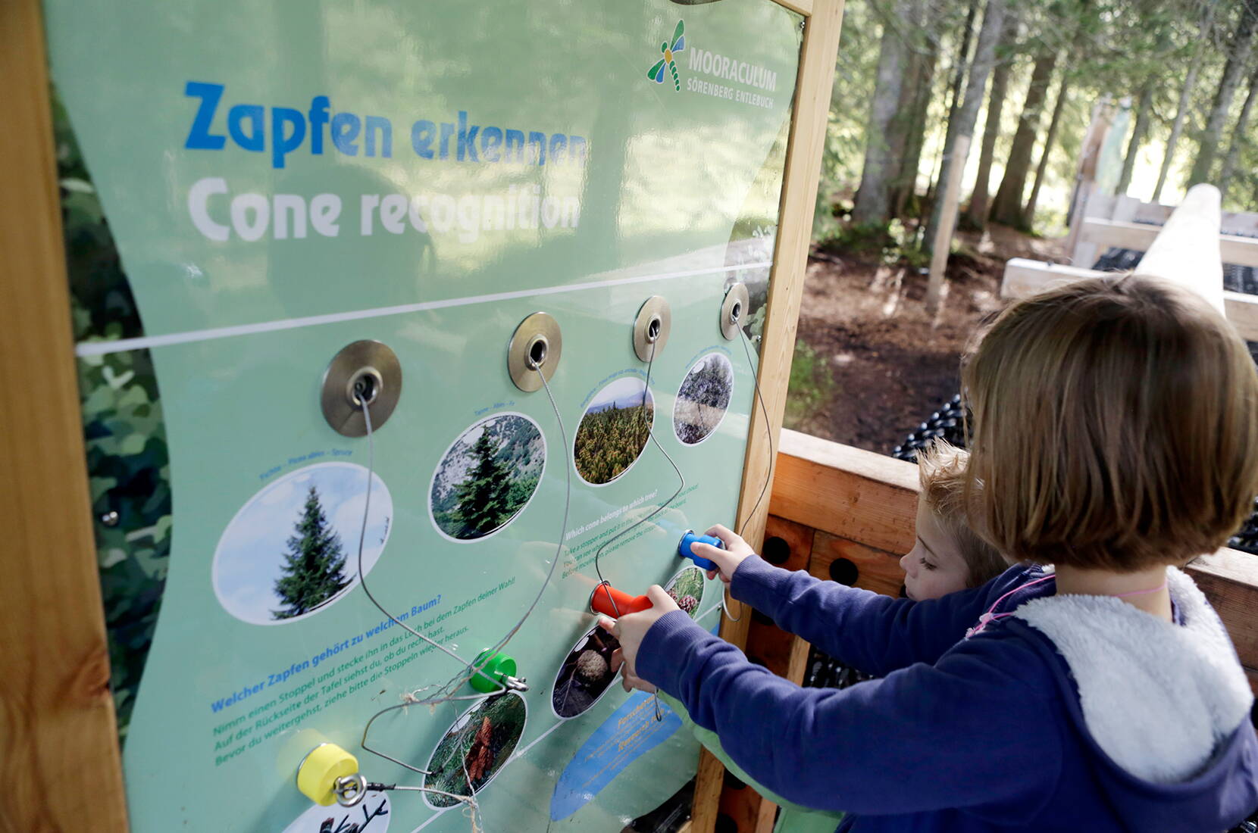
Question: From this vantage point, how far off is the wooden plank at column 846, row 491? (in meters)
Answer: 1.545 m.

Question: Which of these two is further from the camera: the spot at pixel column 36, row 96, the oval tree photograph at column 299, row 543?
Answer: The oval tree photograph at column 299, row 543.

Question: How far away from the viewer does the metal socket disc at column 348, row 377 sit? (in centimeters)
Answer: 88.2 cm.

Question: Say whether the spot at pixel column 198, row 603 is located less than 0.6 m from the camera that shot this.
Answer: No.

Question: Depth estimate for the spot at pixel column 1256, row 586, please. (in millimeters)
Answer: 1281 mm.

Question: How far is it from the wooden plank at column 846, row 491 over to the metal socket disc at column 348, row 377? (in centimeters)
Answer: 84.0 cm.

